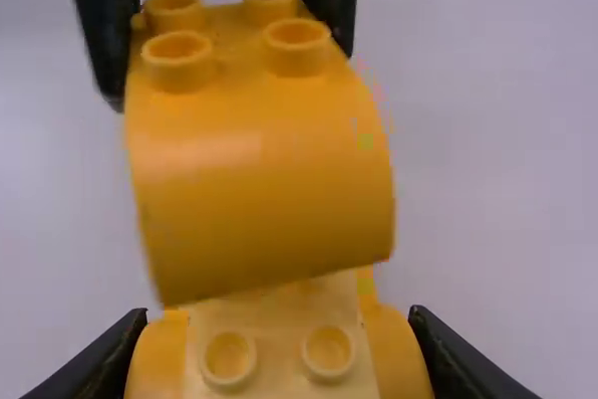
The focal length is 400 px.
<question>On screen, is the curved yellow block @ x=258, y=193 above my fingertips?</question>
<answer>yes</answer>
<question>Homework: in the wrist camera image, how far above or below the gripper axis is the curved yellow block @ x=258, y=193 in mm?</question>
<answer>up 49 mm</answer>
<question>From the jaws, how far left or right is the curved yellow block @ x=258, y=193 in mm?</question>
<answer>left 3 mm</answer>
